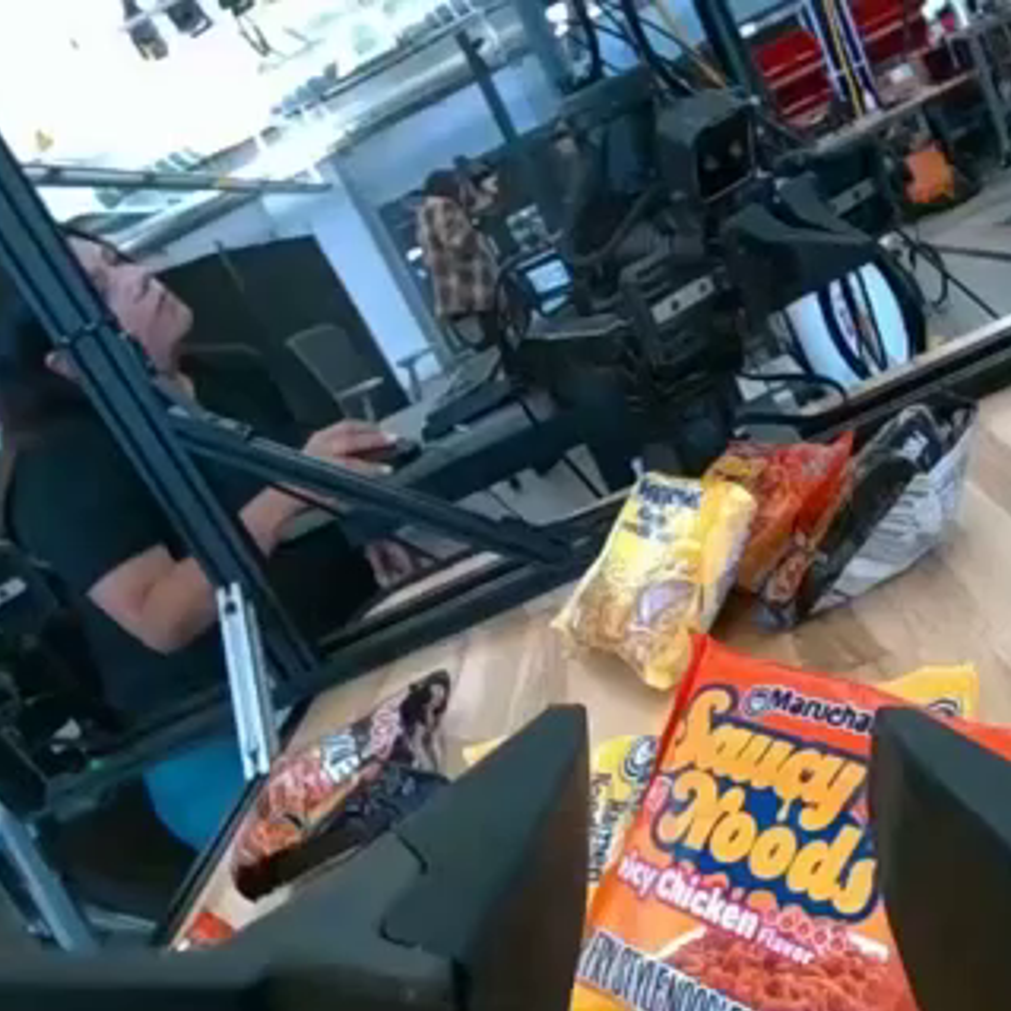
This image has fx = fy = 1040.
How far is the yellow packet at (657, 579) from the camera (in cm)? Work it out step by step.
True size ≈ 11.0 cm
Edges: (615, 653), (715, 481)
Apparent size = √((715 - 615)² + (653 - 481)²) = 199 px
Depth = focal length × true size / apparent size = 1040 × 11.0 / 199 = 57.5 cm
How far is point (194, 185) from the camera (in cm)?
406.5
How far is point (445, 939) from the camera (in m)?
0.060
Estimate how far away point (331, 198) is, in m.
4.122
